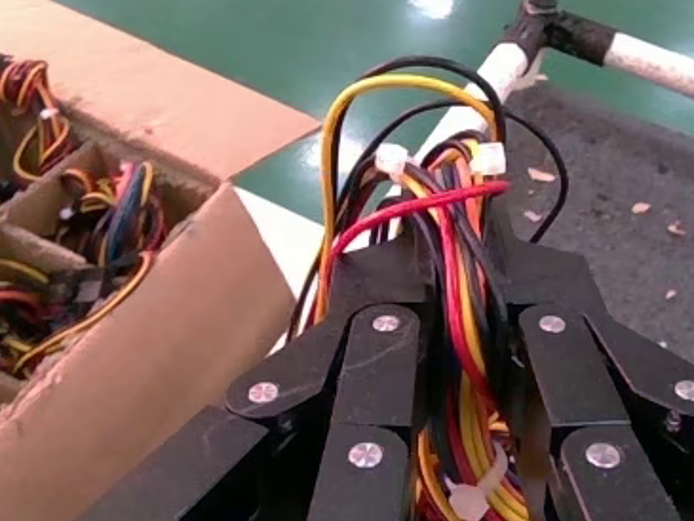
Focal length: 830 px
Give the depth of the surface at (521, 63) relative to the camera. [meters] ~0.597 meters
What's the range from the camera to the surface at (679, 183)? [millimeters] ~607 millimeters
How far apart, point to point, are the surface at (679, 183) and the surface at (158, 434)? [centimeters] ~41.2 centimeters
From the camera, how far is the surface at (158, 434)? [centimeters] ~44.0 centimeters
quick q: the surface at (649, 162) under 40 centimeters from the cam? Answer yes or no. No
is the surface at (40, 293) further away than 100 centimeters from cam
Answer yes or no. No
